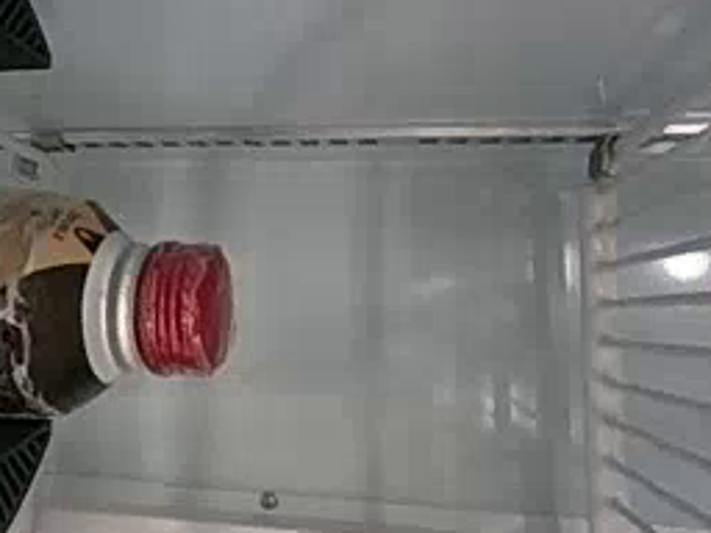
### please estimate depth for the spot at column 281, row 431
31.2 cm

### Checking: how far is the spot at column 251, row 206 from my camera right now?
31.3 cm

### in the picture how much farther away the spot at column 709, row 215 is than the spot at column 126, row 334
15.2 cm

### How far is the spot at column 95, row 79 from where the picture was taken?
21.9 cm

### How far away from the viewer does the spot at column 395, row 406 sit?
31.1 cm

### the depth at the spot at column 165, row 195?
31.3 cm

